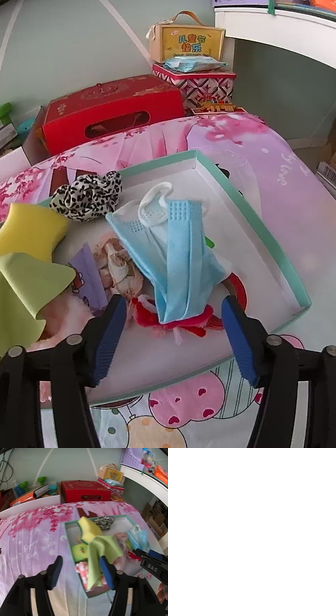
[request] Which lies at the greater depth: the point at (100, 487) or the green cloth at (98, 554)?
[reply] point at (100, 487)
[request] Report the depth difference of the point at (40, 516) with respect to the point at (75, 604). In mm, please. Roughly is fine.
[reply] 169
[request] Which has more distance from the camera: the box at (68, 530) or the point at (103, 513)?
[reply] point at (103, 513)
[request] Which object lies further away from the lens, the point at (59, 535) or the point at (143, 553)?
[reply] point at (59, 535)
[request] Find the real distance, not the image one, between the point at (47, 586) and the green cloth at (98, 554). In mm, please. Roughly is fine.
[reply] 114
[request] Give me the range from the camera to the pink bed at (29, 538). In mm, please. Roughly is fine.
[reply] 226
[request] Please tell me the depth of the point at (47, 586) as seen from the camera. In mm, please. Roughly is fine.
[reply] 58
